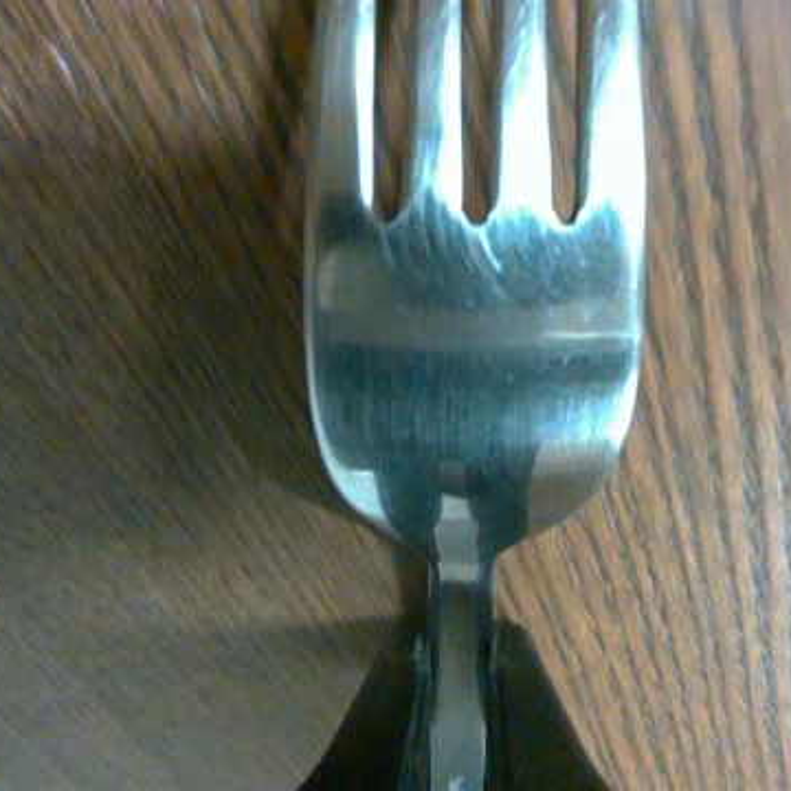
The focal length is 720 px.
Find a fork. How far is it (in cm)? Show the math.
Position in the image: (473, 317)
Opposite edges: (311, 390), (633, 397)
Size in pixels = √((633 - 311)² + (397 - 390)²) = 322 px
Actual size ≈ 3.3 cm
Depth = focal length · actual size / size in pixels = 720 · 3.3 / 322 = 7.4 cm
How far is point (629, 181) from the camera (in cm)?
6.5
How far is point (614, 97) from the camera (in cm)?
6.1
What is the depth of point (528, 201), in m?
0.07
